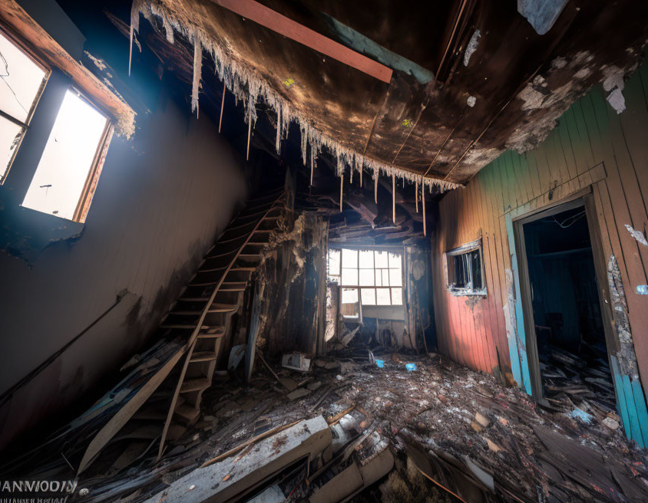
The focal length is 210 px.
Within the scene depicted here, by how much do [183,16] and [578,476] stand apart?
514cm

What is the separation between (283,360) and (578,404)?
13.9 ft

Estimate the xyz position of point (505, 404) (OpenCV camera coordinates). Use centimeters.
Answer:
(246, 207, 281)

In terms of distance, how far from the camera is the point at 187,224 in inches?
130

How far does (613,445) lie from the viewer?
2027 mm

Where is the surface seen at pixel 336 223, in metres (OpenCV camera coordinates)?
(0.33, -0.73, 5.32)

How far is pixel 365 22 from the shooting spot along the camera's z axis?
158 cm

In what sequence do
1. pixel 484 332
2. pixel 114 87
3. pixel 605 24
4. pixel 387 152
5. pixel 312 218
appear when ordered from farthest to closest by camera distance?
1. pixel 312 218
2. pixel 484 332
3. pixel 387 152
4. pixel 114 87
5. pixel 605 24

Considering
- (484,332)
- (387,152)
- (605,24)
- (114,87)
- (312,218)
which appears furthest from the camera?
(312,218)

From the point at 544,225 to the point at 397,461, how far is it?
6.57 meters

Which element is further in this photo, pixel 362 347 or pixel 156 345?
pixel 362 347

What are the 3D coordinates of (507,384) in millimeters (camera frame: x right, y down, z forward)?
(2799, 2033, 3173)

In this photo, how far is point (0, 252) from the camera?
4.93ft

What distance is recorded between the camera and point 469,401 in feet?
9.62

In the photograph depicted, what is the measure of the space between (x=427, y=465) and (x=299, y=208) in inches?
177

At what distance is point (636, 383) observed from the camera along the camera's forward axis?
1856mm

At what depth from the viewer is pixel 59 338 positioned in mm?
1850

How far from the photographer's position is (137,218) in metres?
2.51

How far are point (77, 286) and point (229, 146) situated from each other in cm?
348

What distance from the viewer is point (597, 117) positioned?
2.11 m

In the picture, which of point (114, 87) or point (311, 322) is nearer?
point (114, 87)

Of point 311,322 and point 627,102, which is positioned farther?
point 311,322

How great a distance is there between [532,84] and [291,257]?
419 cm
